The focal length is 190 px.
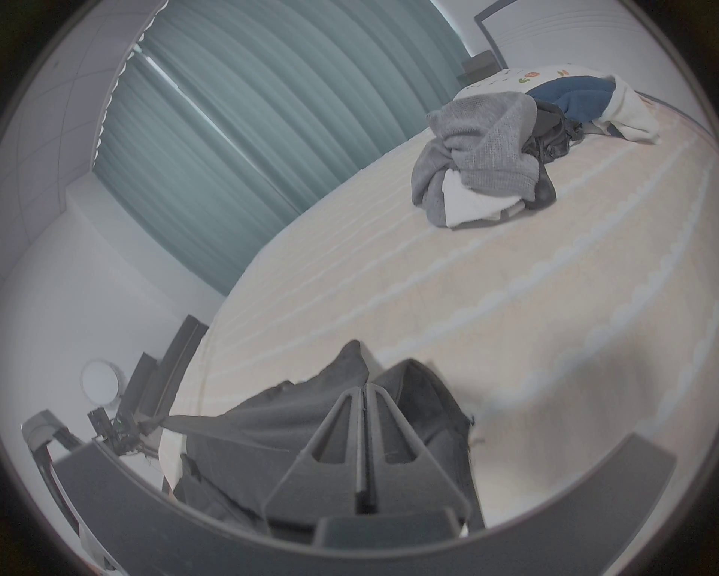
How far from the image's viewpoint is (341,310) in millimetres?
277

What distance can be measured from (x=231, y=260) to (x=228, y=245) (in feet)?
0.650

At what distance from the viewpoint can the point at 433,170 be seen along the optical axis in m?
0.258

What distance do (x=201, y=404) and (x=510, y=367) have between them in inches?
26.80

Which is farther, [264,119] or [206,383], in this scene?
[264,119]

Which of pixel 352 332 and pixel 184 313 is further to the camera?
pixel 184 313

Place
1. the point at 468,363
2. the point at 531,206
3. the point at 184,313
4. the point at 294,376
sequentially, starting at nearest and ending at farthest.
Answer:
the point at 468,363
the point at 531,206
the point at 294,376
the point at 184,313

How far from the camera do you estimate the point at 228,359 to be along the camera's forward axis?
0.448m

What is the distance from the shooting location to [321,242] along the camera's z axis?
0.547m

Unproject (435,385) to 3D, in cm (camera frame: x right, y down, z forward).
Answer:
(5.7, 7.2, 12.9)

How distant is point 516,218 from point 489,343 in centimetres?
15.6

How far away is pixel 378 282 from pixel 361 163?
1345mm

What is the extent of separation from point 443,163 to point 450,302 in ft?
0.694

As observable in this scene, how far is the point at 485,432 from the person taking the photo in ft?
0.316

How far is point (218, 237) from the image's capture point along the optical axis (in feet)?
5.756

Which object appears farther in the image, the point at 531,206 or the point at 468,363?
the point at 531,206

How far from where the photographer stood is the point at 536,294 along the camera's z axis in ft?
0.415

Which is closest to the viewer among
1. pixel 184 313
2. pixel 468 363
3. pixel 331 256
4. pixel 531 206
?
pixel 468 363

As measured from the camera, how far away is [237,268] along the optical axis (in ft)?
6.666

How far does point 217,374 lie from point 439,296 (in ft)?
1.952

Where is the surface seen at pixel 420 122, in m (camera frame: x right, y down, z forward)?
(0.426, -1.140, 1.056)

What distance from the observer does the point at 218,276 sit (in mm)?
2144

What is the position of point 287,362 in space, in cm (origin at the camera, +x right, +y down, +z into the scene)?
(-11.1, 11.4, 27.9)
